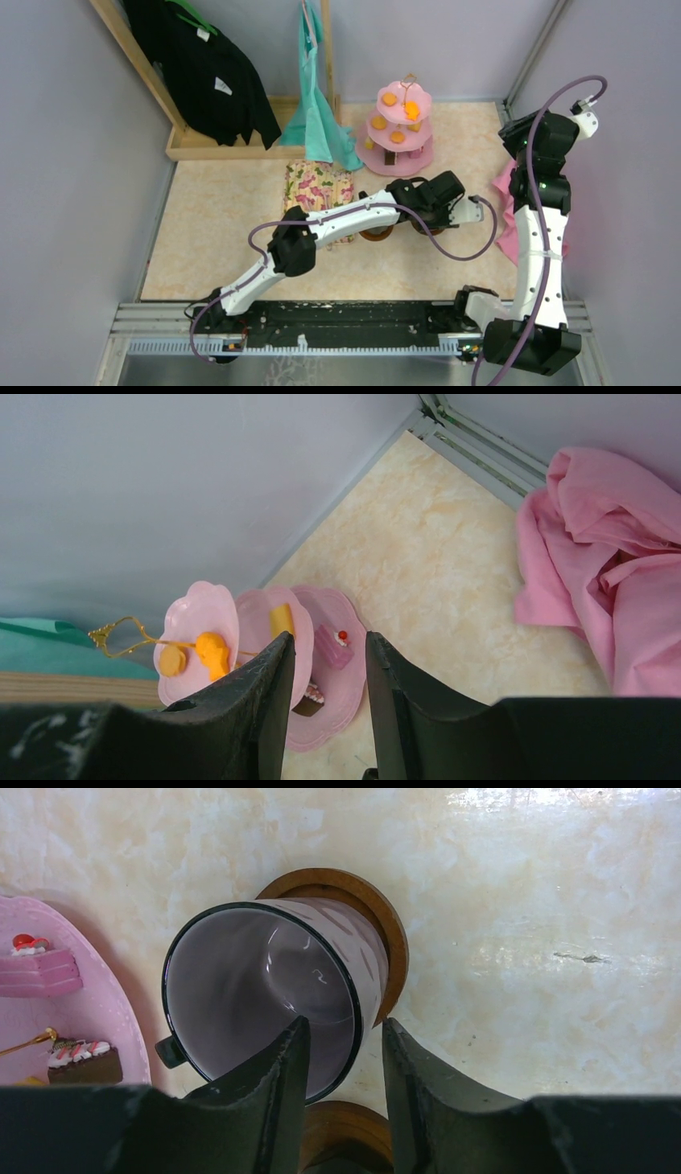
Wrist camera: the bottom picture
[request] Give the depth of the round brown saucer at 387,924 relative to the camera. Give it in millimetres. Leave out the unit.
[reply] 202
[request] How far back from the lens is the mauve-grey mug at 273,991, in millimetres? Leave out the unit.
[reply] 215
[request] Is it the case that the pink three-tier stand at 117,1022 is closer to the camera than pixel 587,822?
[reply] no
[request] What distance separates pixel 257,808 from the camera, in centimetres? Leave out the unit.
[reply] 21.5
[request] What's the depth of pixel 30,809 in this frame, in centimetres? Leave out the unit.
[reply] 26.6
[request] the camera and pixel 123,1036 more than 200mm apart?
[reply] yes
